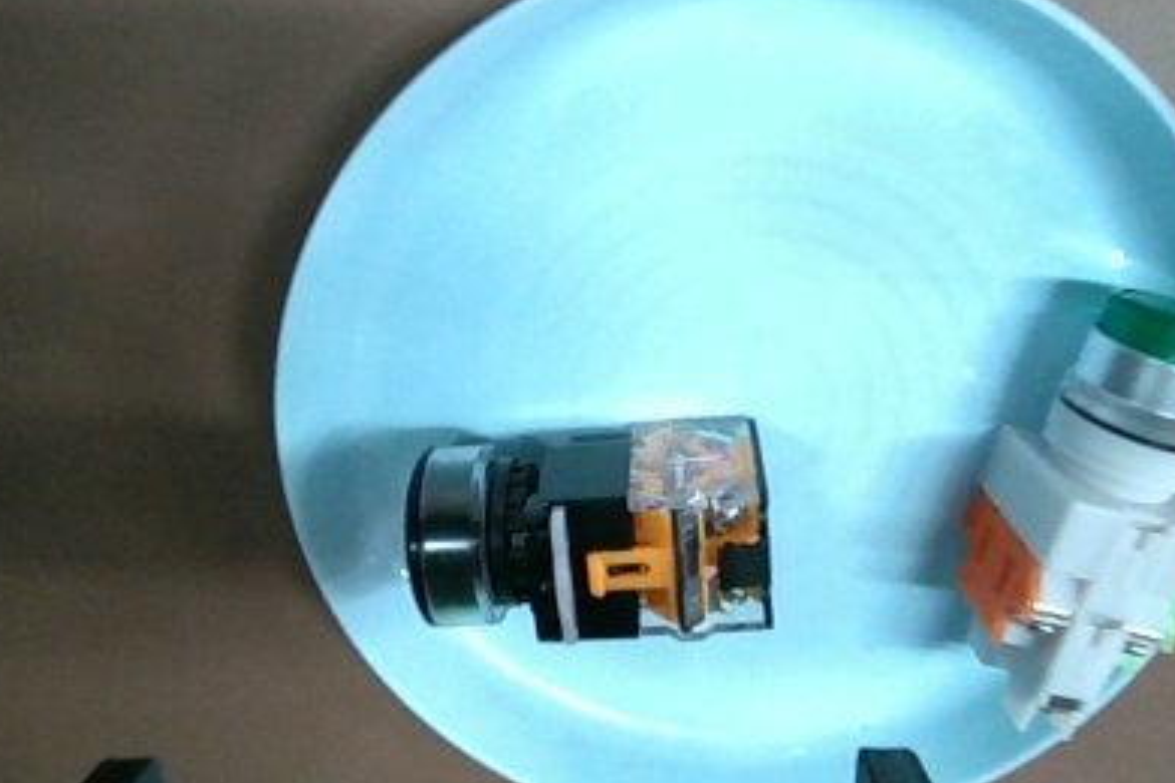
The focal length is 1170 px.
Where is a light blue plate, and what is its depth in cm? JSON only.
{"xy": [827, 188], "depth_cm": 22.2}
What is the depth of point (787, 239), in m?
0.226
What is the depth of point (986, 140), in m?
0.217
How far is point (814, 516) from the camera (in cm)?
24.5
